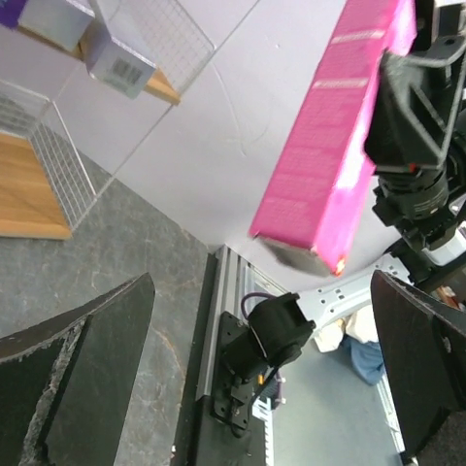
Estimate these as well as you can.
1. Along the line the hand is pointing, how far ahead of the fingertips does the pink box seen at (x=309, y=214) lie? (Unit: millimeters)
Close to 24 mm.
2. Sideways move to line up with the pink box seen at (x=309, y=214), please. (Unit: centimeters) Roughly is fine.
Roughly 2 cm right.
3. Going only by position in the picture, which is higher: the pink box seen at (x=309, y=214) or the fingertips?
In the picture, the pink box seen at (x=309, y=214) appears higher than the fingertips.
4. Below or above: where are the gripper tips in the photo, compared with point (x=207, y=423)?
The gripper tips appear above point (x=207, y=423) in the photo.
